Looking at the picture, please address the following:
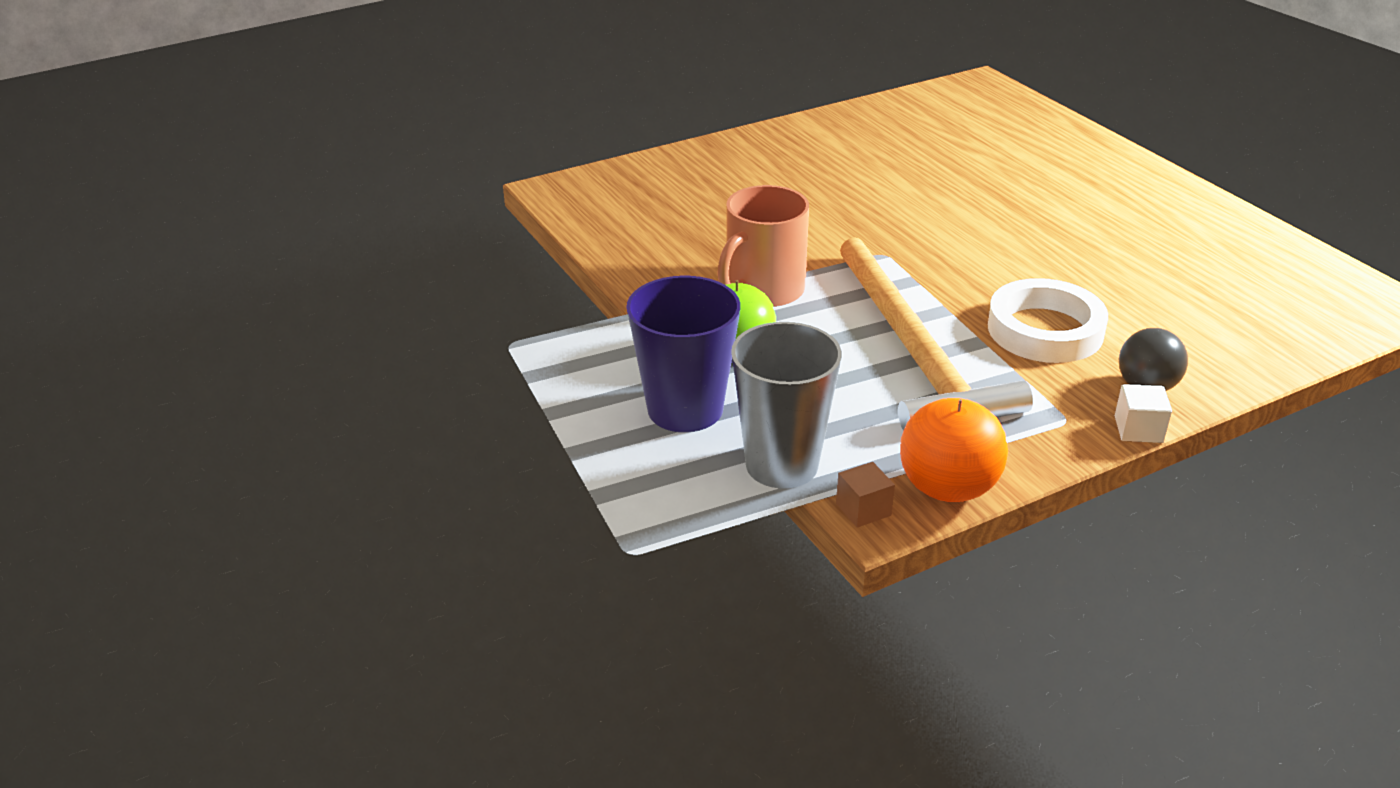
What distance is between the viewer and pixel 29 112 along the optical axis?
329.5 centimetres

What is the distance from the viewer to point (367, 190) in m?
2.939

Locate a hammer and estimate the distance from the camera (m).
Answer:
[927,346], 1.130 m

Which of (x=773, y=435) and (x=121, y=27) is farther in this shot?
(x=121, y=27)

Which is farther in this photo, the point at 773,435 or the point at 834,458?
the point at 834,458

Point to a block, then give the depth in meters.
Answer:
[865, 494], 0.963 meters

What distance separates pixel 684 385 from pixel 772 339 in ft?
0.270

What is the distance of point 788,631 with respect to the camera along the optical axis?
184.2 cm

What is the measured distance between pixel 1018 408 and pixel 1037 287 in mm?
182

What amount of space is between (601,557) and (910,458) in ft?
3.466

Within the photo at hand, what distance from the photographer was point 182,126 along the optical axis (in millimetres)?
3222

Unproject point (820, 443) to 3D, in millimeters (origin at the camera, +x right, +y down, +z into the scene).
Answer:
(94, 38, 1004)

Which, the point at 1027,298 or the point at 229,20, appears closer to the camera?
the point at 1027,298

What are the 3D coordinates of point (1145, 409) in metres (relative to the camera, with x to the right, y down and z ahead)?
(0.359, 0.013, 1.042)

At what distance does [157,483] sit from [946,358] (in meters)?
1.496

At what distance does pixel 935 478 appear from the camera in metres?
0.965

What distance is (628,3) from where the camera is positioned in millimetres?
3908

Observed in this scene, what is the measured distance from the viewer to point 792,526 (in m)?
2.020

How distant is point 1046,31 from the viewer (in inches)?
145.75
